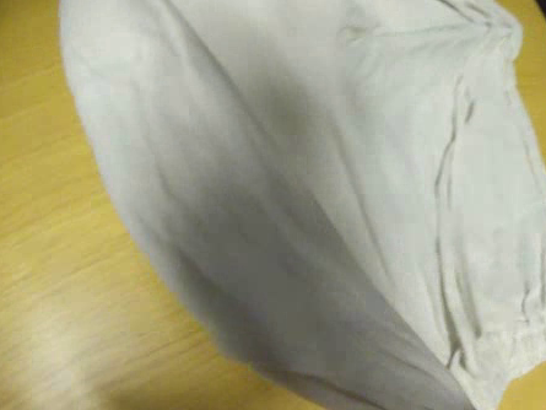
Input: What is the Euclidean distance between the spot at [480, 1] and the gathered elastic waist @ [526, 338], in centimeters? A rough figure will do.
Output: 36
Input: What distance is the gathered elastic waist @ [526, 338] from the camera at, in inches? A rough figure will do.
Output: 8
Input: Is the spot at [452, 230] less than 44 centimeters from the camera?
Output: Yes
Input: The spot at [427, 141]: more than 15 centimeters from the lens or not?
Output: Yes
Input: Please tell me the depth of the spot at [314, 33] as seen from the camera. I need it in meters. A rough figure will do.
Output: 0.22
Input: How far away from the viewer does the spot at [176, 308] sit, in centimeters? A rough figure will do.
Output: 17
